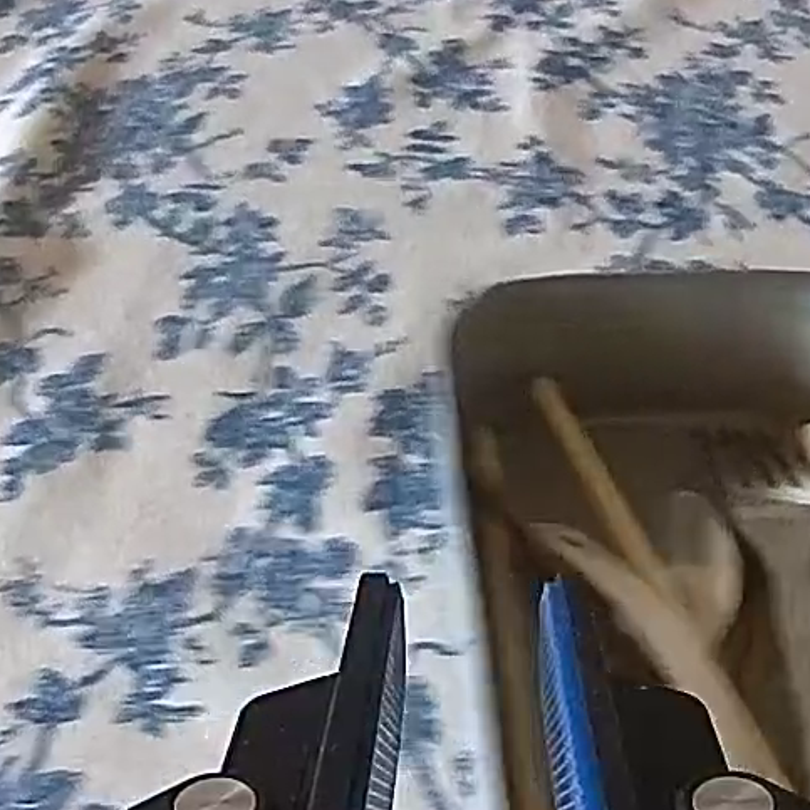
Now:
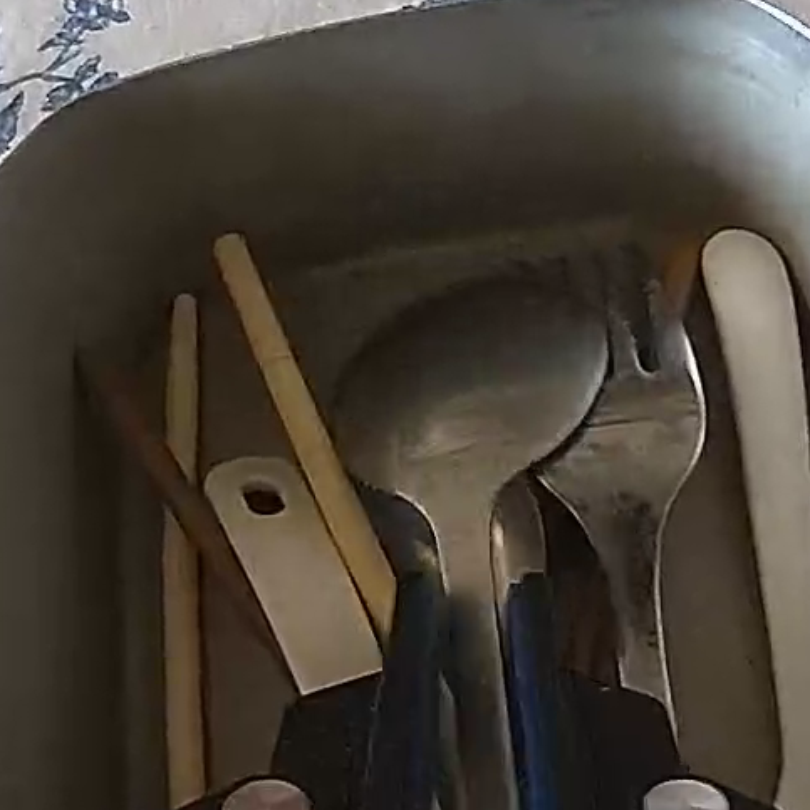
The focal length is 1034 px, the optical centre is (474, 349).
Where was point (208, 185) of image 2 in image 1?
[539, 354]
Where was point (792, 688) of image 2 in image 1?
out of view
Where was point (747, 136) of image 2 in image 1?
out of view
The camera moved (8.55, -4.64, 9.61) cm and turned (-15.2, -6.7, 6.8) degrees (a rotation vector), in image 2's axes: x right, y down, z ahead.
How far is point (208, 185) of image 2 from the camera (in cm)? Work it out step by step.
Same point in image 1: (539, 354)
Lens distortion: too large to triangulate
Estimated depth ≈ 15.9 cm
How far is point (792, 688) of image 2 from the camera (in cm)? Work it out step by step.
Same point in image 1: out of view, so can't triangulate
Estimated depth ≈ 13.4 cm
